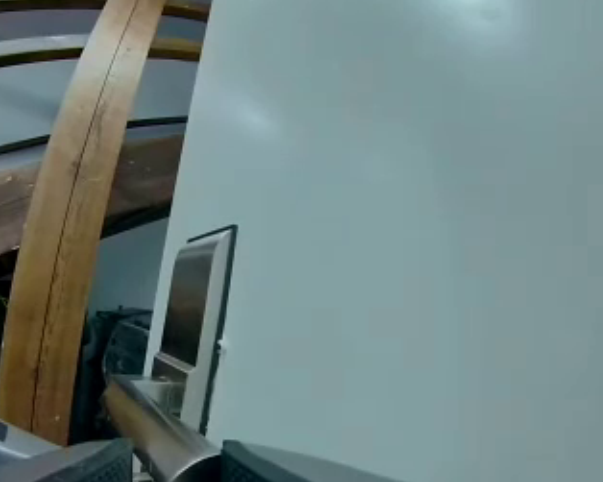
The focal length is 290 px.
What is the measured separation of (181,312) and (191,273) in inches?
1.26

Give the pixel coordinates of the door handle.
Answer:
(158, 442)

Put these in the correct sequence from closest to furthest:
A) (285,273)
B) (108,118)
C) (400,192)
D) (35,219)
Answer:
1. (400,192)
2. (285,273)
3. (35,219)
4. (108,118)

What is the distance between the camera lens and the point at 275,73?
23.0cm

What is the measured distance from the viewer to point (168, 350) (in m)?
0.205

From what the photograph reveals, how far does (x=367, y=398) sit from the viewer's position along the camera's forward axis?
0.111m

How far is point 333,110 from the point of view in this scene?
0.175m

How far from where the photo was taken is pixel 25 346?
0.338m

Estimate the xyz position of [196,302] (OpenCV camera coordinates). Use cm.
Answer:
(-7.4, 4.4, 19.9)

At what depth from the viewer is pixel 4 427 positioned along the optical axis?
0.309 ft

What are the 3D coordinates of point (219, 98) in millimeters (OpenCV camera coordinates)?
(-75, -152, 294)

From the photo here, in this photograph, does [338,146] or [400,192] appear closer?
[400,192]

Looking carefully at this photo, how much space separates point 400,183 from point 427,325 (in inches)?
2.35

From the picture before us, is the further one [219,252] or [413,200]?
[219,252]

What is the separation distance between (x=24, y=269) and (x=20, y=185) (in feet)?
0.881

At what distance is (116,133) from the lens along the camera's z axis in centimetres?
56.5

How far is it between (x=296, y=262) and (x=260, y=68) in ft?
0.620

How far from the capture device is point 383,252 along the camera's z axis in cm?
13.0
